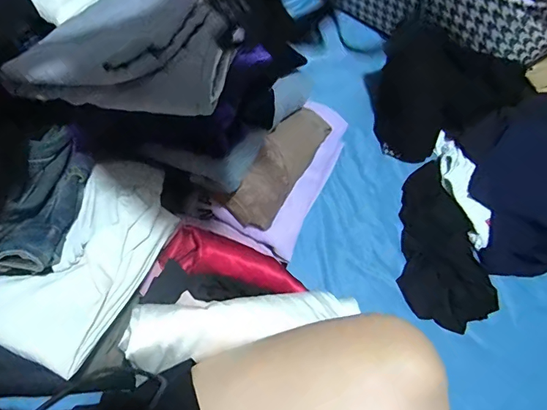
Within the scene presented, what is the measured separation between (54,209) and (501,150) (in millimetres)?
622

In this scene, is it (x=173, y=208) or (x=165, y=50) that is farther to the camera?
(x=173, y=208)

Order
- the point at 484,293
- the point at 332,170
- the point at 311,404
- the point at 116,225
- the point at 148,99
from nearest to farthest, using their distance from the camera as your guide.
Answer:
the point at 311,404 < the point at 148,99 < the point at 116,225 < the point at 484,293 < the point at 332,170

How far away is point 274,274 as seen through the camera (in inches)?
21.54

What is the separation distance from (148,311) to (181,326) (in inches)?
1.54

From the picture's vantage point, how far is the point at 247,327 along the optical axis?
448 mm

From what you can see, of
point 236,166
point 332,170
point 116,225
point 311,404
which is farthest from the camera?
point 332,170

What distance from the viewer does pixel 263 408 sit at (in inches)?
14.59

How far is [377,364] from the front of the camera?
354mm

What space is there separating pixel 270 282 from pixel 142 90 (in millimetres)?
273

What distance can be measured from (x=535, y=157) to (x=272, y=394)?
0.527 meters

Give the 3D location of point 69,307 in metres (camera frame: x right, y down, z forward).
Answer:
(-0.196, 0.099, 0.406)

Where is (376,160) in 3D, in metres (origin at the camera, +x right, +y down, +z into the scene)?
(0.169, -0.072, 0.707)

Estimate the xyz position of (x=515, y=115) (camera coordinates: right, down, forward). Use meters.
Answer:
(0.366, -0.136, 0.660)

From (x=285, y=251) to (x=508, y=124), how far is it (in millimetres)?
398

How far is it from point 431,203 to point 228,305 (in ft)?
1.227

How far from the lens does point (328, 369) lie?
370 millimetres

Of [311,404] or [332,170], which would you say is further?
[332,170]

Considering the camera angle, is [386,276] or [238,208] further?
[386,276]

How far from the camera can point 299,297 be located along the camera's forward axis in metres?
0.506

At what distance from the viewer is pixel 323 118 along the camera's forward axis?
0.642 meters

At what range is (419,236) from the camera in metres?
0.634

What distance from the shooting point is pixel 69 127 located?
461 millimetres
